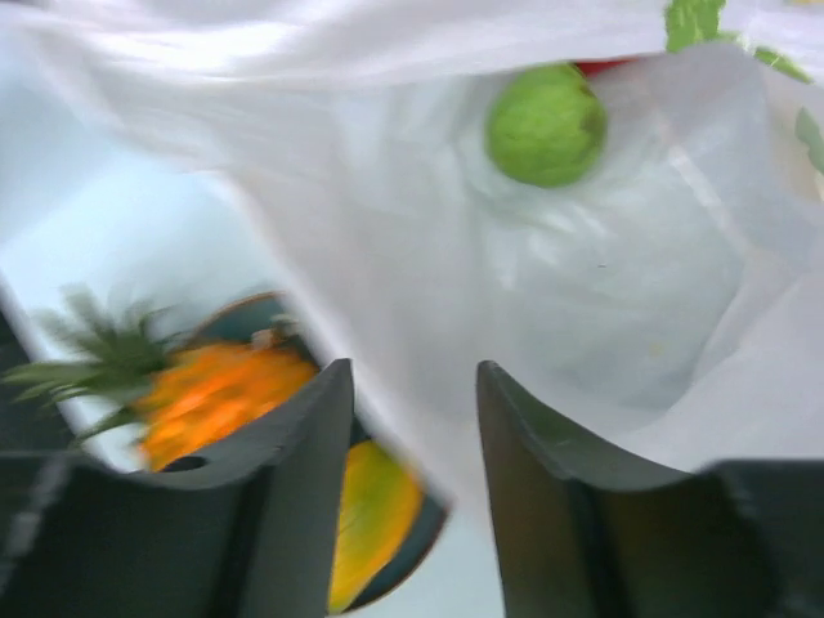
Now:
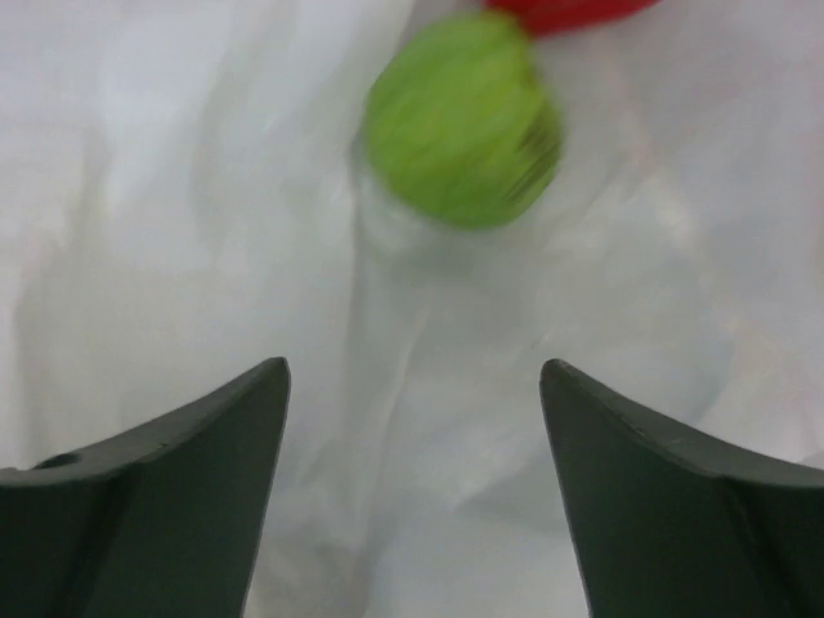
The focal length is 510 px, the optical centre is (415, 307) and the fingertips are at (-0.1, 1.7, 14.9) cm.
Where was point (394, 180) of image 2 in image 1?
[500, 160]
